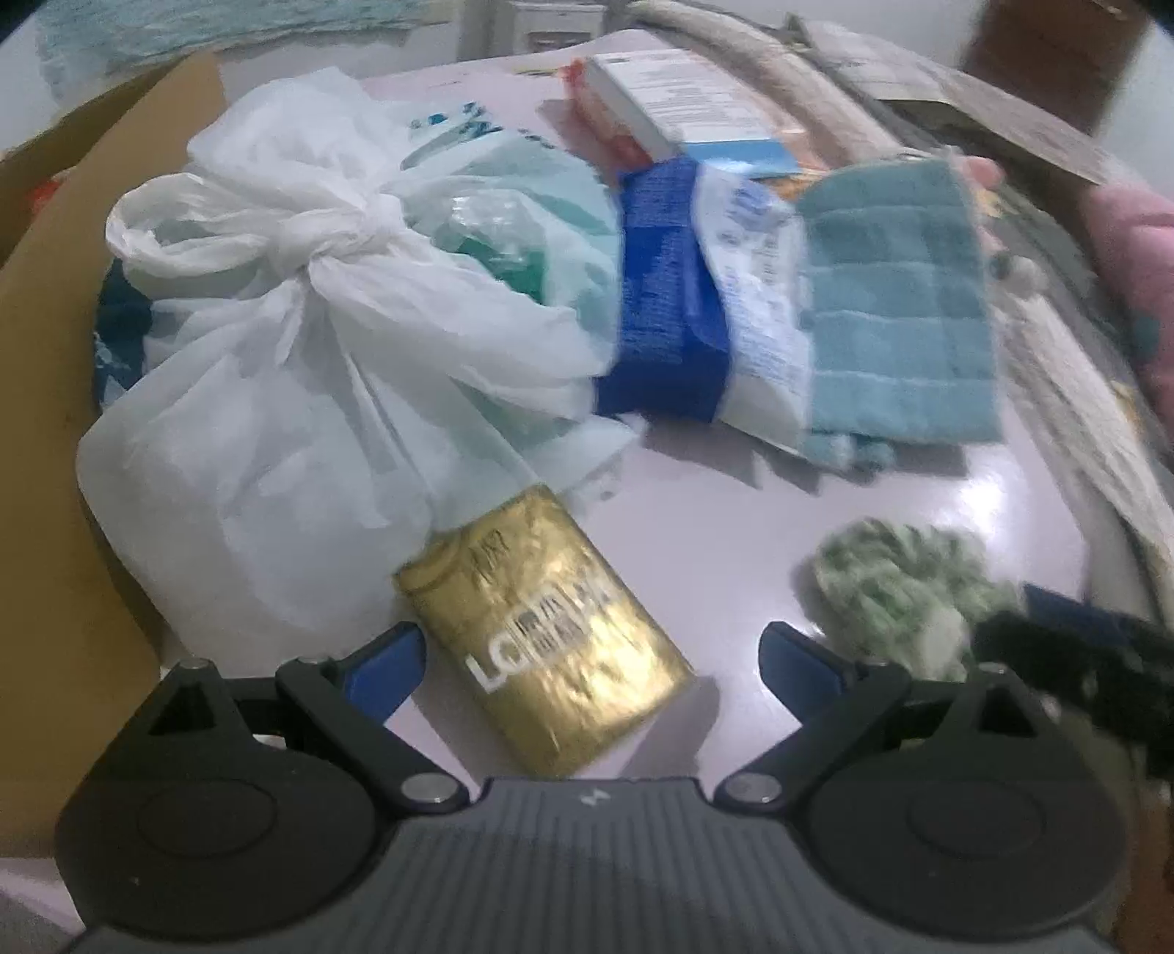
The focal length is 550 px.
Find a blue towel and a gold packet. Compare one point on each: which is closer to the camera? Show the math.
Blue towel: at (899, 323), depth ≈ 20.6 cm
Gold packet: at (560, 654), depth ≈ 13.8 cm
Compare the depths: 13.8 < 20.6
Closer: gold packet
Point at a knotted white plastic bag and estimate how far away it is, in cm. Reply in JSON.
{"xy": [344, 392], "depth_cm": 12.8}
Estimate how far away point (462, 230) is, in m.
0.134
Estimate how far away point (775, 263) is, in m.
0.203
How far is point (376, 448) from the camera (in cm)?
13.3
